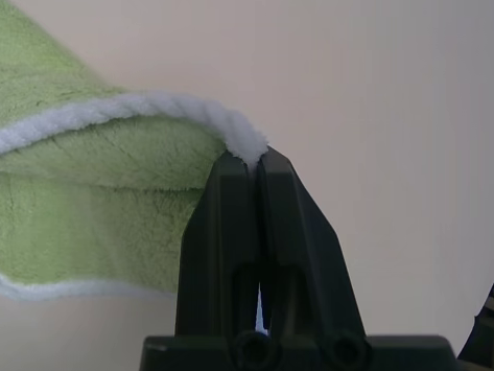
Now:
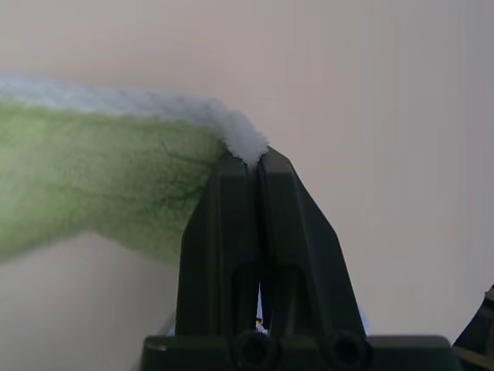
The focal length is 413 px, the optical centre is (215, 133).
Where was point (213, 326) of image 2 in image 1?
on the gripper
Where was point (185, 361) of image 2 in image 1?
on the gripper
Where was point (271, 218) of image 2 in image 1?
on the gripper
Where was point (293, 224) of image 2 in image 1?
on the gripper
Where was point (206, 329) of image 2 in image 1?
on the gripper
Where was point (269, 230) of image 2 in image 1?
on the gripper
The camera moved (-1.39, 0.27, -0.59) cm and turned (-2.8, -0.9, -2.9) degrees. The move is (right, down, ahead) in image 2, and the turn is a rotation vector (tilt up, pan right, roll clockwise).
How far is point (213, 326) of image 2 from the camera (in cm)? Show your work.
Same point in image 1: it moves with the camera, so can't triangulate
Depth ≈ 7.0 cm
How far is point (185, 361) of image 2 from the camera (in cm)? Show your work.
Same point in image 1: it moves with the camera, so can't triangulate
Depth ≈ 6.1 cm
